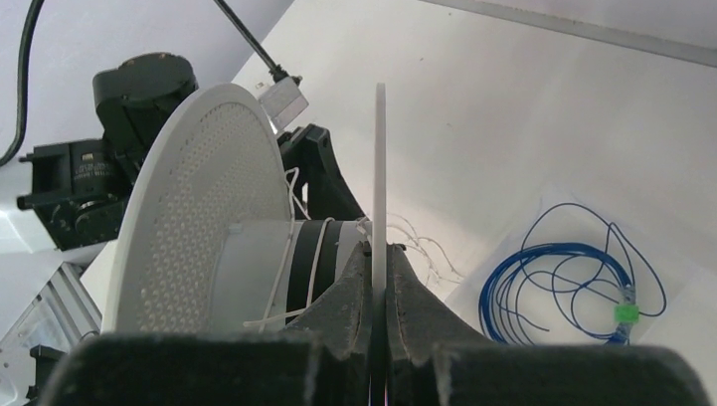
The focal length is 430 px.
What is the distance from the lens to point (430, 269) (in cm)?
49.2

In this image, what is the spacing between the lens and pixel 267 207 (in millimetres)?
206

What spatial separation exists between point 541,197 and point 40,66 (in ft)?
2.404

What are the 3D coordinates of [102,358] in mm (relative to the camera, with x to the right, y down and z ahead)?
(-19, 12, 33)

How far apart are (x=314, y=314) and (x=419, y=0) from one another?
0.698 m

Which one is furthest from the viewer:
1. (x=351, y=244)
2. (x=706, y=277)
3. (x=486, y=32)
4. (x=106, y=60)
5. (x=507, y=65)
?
(x=106, y=60)

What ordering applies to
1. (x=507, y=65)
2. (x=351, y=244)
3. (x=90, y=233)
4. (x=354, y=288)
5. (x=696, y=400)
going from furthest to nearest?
1. (x=507, y=65)
2. (x=90, y=233)
3. (x=351, y=244)
4. (x=354, y=288)
5. (x=696, y=400)

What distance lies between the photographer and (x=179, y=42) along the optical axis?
0.781 m

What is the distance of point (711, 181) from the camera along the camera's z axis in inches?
15.52

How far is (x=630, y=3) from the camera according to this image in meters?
0.469

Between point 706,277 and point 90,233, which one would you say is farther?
point 706,277

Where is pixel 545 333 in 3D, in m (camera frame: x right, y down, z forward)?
(0.183, 0.128, 0.407)

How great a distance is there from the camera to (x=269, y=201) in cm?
20.9

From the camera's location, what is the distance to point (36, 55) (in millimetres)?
654

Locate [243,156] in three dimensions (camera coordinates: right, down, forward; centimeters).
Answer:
(-4.8, -1.9, 18.2)

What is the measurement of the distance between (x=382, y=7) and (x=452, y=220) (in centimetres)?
41.2

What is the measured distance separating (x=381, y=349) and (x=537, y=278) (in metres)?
0.395

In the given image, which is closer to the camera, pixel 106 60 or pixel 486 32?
pixel 486 32

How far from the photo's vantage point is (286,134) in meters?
0.334

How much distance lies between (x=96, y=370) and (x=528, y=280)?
450 mm

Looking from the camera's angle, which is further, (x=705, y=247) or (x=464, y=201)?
(x=464, y=201)

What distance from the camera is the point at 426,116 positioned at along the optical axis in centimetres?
58.1

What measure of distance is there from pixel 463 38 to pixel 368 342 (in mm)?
614
